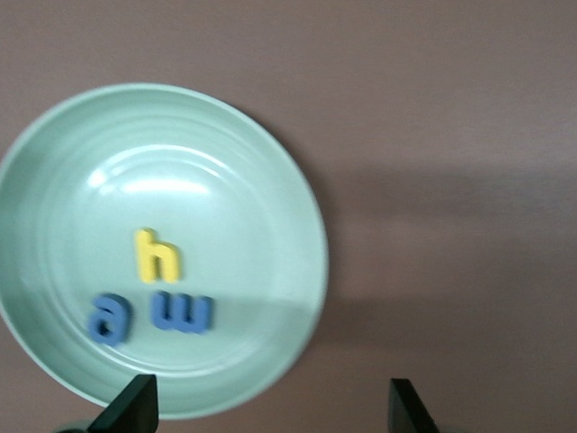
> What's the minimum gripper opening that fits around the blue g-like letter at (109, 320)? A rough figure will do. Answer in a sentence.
The real-world width of the blue g-like letter at (109, 320) is close to 26 millimetres.
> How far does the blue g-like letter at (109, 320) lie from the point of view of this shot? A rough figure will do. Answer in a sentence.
Relative to the camera, the blue g-like letter at (109, 320) sits at a depth of 252 millimetres.
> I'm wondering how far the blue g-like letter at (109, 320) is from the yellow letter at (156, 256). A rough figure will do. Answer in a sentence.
The vector from the yellow letter at (156, 256) to the blue g-like letter at (109, 320) has a length of 54 millimetres.
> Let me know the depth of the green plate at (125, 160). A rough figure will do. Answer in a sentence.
Along the camera's viewing axis, the green plate at (125, 160) is 236 millimetres out.
